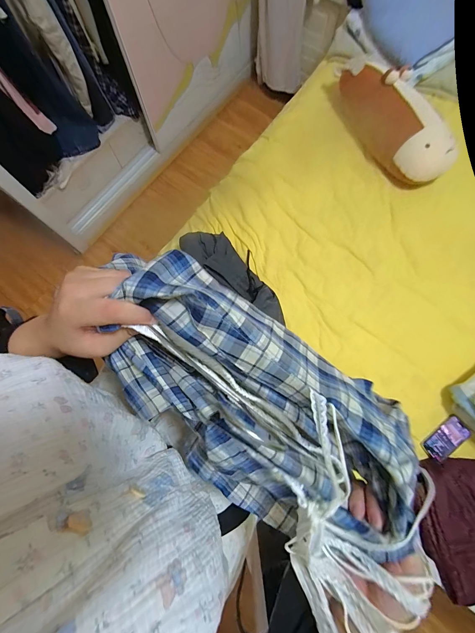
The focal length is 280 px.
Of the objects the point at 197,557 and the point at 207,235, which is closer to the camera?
the point at 197,557

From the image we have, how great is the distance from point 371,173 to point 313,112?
0.366 m

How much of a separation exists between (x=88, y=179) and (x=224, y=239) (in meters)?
1.165

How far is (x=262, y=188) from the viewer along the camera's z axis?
1.031 meters

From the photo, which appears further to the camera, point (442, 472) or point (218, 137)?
point (218, 137)

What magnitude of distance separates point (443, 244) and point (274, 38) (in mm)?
1467

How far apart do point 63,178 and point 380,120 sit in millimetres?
1496

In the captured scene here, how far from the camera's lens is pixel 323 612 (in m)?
0.258

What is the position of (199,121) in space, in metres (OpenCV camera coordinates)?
(-0.249, -1.283, 1.840)

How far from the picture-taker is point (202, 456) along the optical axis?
0.308m

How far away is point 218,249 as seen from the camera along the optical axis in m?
0.989

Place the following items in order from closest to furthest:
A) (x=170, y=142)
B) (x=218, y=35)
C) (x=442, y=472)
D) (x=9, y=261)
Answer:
(x=442, y=472), (x=218, y=35), (x=170, y=142), (x=9, y=261)

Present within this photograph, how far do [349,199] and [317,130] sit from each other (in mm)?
333

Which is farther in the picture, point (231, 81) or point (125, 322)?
point (231, 81)

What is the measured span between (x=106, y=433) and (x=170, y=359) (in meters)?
0.086

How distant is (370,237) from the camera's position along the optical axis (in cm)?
98.2

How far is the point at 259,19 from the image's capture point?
150.2 centimetres

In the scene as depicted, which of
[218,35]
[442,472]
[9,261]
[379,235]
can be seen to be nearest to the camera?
[442,472]

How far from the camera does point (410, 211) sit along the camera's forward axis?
1017 millimetres

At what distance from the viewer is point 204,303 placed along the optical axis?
0.763ft

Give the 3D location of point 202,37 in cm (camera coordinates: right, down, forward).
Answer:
(-17.0, -137.1, 137.8)

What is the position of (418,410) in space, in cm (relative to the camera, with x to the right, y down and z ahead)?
(54.6, 28.2, 84.5)

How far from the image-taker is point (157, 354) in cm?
28.3
